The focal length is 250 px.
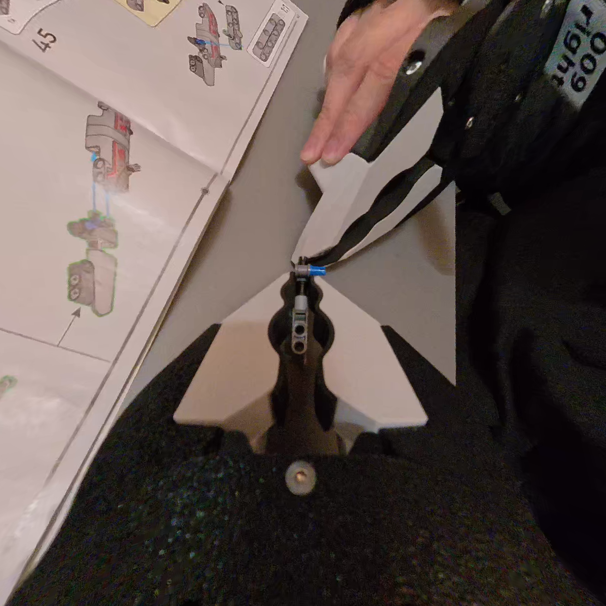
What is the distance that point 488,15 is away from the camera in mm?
96

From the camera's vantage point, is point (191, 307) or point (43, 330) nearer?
point (43, 330)

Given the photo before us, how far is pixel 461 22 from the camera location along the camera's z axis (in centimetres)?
9.4

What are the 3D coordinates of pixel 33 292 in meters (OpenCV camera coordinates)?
(-0.100, -0.004, 0.094)

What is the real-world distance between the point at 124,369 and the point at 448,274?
25.4 cm

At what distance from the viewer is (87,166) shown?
99 mm

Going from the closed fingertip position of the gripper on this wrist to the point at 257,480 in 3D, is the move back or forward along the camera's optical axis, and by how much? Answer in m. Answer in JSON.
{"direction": "back", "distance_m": 0.103}

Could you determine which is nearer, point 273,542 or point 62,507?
point 273,542

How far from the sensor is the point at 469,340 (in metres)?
0.25

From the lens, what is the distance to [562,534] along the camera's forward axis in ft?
0.61

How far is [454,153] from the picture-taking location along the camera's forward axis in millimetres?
147

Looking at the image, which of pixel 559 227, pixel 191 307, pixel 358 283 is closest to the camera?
pixel 191 307

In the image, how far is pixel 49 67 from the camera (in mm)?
113

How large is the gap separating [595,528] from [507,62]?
0.927 ft

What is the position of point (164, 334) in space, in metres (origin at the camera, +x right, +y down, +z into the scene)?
(-0.064, 0.014, 0.117)

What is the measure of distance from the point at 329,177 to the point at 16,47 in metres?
0.15

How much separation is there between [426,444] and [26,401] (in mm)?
131

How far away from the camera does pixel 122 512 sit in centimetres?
4.6

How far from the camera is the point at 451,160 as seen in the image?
15.1 centimetres

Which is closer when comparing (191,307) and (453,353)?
(191,307)

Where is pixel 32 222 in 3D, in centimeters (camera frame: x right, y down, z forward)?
(-10.0, -3.0, 9.4)

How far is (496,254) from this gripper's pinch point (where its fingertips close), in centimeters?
24.3

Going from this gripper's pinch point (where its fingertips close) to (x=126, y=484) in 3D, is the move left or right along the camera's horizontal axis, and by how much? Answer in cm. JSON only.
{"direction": "left", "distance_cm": 3.6}

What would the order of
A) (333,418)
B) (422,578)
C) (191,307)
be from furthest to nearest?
(191,307)
(333,418)
(422,578)

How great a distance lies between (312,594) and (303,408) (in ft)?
0.34

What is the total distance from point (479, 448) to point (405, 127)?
12.3 centimetres

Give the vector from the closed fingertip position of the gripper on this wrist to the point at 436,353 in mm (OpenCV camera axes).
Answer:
(108, 55, 53)
